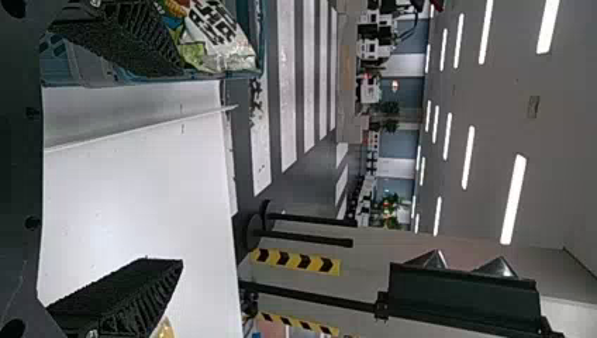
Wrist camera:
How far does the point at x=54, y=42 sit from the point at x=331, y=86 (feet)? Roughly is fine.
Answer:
19 ft.
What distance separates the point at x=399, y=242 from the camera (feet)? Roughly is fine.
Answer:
9 ft.
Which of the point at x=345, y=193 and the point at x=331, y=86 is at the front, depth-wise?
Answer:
The point at x=331, y=86.
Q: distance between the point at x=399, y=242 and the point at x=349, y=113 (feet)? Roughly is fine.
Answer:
16 ft.
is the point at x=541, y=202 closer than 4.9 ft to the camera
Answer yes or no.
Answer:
No.
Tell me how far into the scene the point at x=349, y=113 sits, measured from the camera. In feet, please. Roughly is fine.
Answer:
24 ft.
